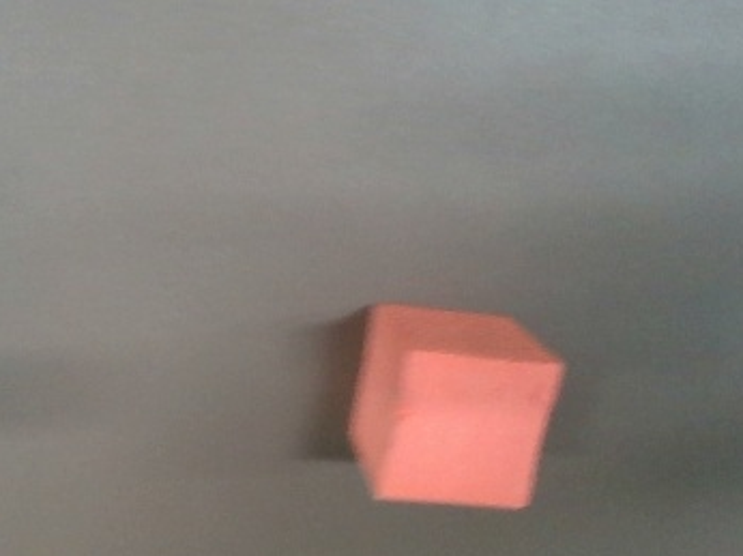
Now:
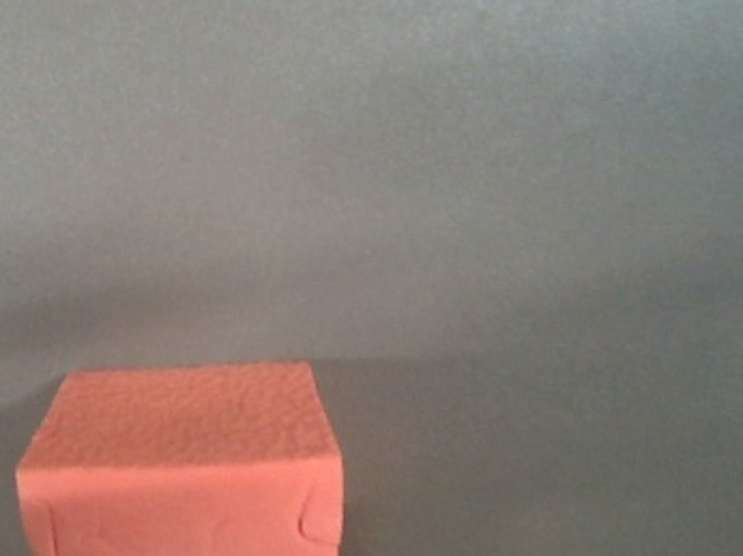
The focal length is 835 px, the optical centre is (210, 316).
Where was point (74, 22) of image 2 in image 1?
[432, 114]
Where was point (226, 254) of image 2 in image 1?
[480, 252]
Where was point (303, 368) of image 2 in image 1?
[513, 319]
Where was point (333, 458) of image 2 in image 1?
[558, 365]
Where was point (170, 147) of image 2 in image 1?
[466, 189]
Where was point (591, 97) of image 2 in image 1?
[690, 200]
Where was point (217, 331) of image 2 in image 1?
[465, 294]
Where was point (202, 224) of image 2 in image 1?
[472, 234]
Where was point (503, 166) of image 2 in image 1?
[637, 229]
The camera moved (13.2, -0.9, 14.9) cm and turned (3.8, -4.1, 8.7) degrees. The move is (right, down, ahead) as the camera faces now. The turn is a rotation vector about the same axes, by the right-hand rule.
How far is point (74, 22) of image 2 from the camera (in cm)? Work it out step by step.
Match in image 1: (432, 114)
Lens distortion: small
Corrected for the turn = (432, 114) rotated by (-3.8, 4.1, -8.7) degrees = (464, 132)
Parallax in x = 464 - 74 = 390 px
Pixels from centre = 464 - 210 = 254 px
Depth = (focal length · move right - pixels from centre · move ahead) / parallax = (835 · 13.2 - 254 · 14.9) / 390 = (11022 - 3784.6) / 390 = 7237.4 / 390 = 18.6 cm
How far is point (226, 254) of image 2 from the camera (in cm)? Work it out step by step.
Match in image 1: (480, 252)
Lens distortion: small
Corrected for the turn = (480, 252) rotated by (-3.8, 4.1, -8.7) degrees = (537, 261)
Parallax in x = 537 - 226 = 311 px
Pixels from centre = 537 - 210 = 327 px
Depth = (focal length · move right - pixels from centre · move ahead) / parallax = (835 · 13.2 - 327 · 14.9) / 311 = (11022 - 4872.3) / 311 = 6149.7 / 311 = 19.8 cm
